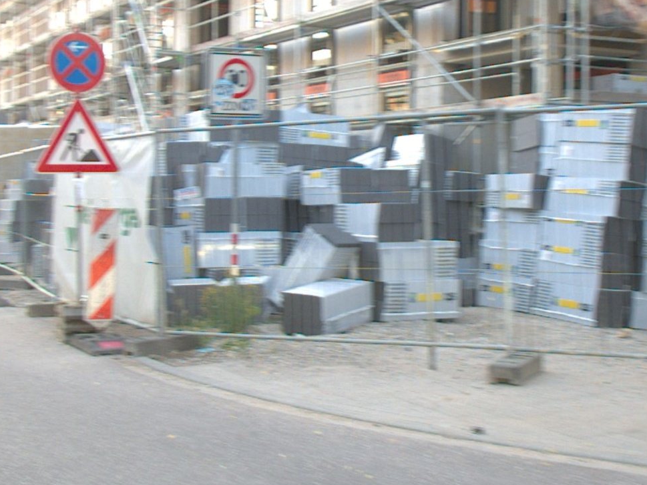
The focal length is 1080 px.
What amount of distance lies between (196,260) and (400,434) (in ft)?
20.6

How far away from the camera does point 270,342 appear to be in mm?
11203

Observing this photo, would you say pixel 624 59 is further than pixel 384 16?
No

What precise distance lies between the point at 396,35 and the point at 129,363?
12.3 meters

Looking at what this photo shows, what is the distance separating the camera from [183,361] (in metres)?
10.0

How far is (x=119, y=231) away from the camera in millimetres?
10377

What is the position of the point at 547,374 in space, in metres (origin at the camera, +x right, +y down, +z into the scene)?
(1.76, 0.99, 8.50)

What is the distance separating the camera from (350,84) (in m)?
21.8

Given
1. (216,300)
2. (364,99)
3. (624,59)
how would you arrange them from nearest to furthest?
(216,300) → (624,59) → (364,99)

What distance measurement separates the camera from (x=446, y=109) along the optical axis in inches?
747

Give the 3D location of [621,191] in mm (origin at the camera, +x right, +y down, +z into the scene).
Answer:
(3393, -555, 12138)

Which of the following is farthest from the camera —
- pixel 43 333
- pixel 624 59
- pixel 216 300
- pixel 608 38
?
pixel 624 59

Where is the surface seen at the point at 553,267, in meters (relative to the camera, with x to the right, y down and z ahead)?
(2.74, 0.29, 12.79)

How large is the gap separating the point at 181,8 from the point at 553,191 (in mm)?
19665

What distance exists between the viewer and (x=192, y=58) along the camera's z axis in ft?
98.7

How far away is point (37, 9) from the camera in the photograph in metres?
43.5

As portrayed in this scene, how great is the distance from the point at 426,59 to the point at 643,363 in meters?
10.6

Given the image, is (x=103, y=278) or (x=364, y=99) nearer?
(x=103, y=278)

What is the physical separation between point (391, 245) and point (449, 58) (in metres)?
7.89

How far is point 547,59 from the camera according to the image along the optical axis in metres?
16.4

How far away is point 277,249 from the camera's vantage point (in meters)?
13.1

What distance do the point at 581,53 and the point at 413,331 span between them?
527cm

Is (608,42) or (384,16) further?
(384,16)
